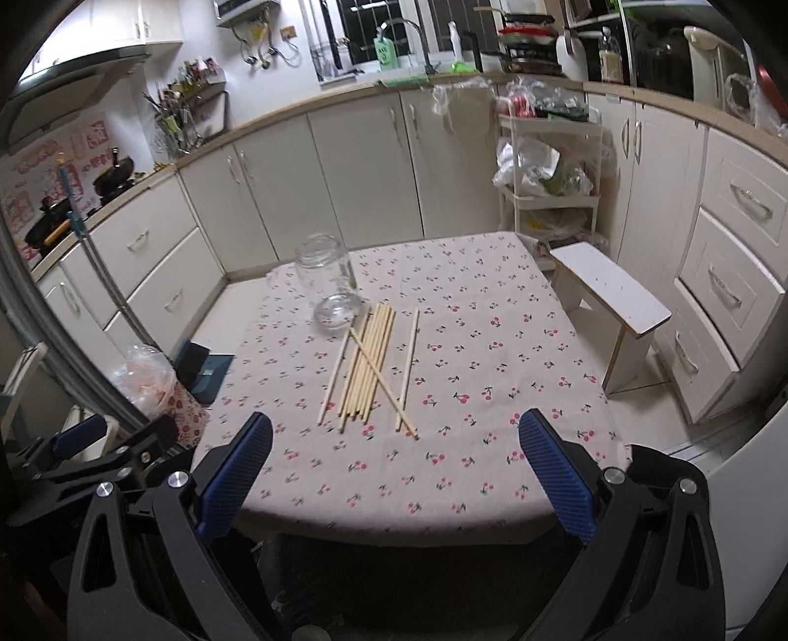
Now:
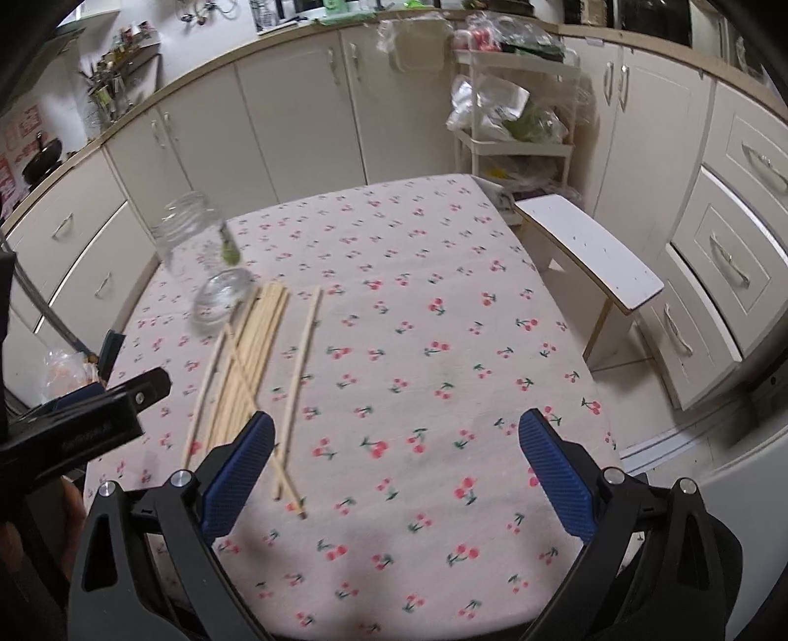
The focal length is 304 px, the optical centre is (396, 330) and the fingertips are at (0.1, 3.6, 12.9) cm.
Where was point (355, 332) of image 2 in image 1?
[444, 336]
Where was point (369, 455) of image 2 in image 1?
[458, 402]
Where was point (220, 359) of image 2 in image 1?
[347, 350]
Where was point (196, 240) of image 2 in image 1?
[329, 269]
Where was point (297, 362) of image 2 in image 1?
[408, 352]
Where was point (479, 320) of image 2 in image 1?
[521, 330]
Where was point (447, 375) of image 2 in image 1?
[502, 360]
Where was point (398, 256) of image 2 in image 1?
[468, 291]
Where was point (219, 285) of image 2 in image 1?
[337, 303]
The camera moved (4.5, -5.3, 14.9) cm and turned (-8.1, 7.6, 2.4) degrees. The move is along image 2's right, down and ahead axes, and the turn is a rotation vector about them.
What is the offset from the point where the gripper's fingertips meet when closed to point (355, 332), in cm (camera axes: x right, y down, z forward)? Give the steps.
Match in image 1: (444, 336)
Lens distortion: small
Corrected for the turn = (444, 336) rotated by (8.1, -7.6, -2.4) degrees = (403, 292)
Disparity in x = 403 - 355 = 48 px
Pixels from centre = 403 - 396 = 7 px
Depth = (focal length * move right - pixels from centre * move ahead) / disparity = (304 * 4.5 - 7 * 14.9) / 48 = (1368 - 104.3) / 48 = 1263.7 / 48 = 26.3 cm
Right of the camera = (x - centre x) * depth / focal length = (355 - 396) * 26.3 / 304 = -3.5 cm
Down from the camera = (y - centre y) * depth / focal length = (332 - 330) * 26.3 / 304 = 0.2 cm
From the fingertips = (right, down, depth) - fingertips = (-3.5, 0.2, 26.3) - (0.1, 3.6, 12.9) = (-3.6, -3.4, 13.4) cm
Would the fingertips close on that exact spot? no
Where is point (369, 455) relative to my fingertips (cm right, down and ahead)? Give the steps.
Match in image 1: (458, 402)
Lens distortion: small
Corrected for the turn = (458, 402) rotated by (8.1, -7.6, -2.4) degrees = (418, 355)
Disparity in y = 355 - 455 = -100 px
Pixels from centre = 355 - 330 = 25 px
Depth = (focal length * move down - pixels from centre * move ahead) / disparity = (304 * (-5.3) - 25 * 14.9) / (-100) = (-1611.2 - 372.5) / (-100) = -1983.7 / (-100) = 19.8 cm
Right of the camera ≈ -1.9 cm
Down from the camera ≈ 8.7 cm
From the fingertips = (right, down, depth) - fingertips = (-1.9, 8.7, 19.8) - (0.1, 3.6, 12.9) = (-2.0, 5.1, 6.9) cm
Would the fingertips close on that exact spot? no
